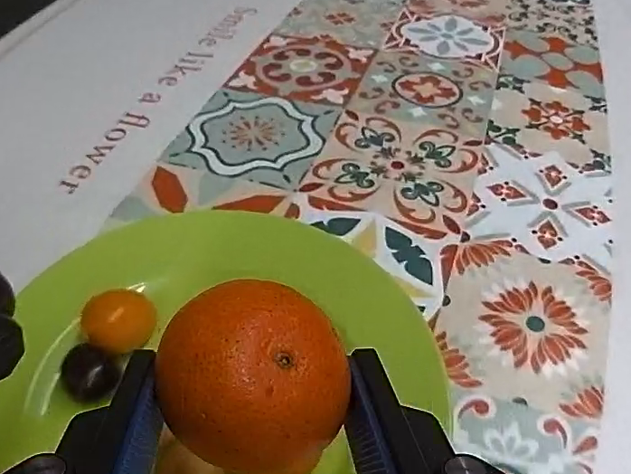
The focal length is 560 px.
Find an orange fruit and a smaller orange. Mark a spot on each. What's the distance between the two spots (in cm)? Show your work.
Orange fruit: at (252, 375), depth ≈ 9.9 cm
Smaller orange: at (117, 318), depth ≈ 24.1 cm
Gap across the image ≈ 6.3 cm
Depth gap = 24.1 − 9.9 = 14.2 cm
Total distance = √(gap across the image² + depth gap²) = √(6.3² + 14.2²) = 15.5 cm
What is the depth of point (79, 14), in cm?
56.6
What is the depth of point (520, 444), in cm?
20.7
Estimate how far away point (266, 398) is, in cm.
9.8
